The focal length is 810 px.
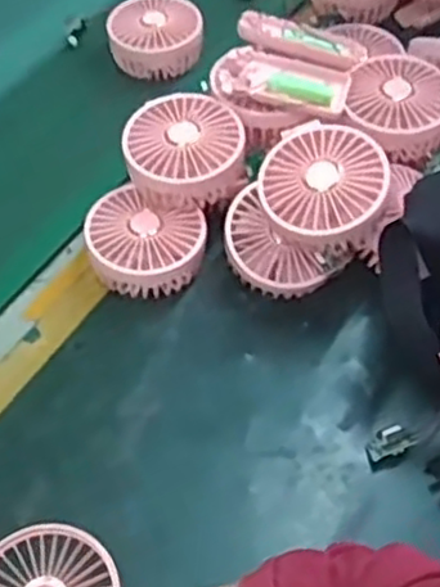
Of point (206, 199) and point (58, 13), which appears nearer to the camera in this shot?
point (206, 199)

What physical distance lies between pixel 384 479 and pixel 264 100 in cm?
28.9

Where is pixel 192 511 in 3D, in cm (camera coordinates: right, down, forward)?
(-1.8, 14.3, 52.9)

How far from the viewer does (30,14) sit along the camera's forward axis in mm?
815

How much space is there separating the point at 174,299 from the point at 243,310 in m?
0.053

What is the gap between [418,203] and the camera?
22.78 inches

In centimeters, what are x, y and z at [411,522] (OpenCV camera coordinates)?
(12.4, 14.8, 52.2)

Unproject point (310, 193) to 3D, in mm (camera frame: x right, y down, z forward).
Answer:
(62, -68, 551)

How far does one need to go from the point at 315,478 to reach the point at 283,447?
3.0cm

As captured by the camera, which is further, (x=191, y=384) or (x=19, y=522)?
(x=191, y=384)

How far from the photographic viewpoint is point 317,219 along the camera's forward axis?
0.541m

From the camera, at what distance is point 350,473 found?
54.0 centimetres

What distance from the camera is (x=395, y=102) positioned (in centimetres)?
62.1

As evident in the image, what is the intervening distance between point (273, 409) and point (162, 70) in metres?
0.372

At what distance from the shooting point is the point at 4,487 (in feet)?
1.744

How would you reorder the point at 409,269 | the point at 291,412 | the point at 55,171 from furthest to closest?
the point at 55,171, the point at 291,412, the point at 409,269

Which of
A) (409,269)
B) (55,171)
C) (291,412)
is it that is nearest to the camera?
(409,269)

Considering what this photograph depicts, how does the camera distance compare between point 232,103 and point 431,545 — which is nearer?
point 431,545

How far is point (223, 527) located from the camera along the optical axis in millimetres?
526

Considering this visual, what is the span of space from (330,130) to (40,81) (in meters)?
0.343

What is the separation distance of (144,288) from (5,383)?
11.9 centimetres

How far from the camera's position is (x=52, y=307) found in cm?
60.8

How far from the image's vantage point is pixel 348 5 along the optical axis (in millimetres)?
799
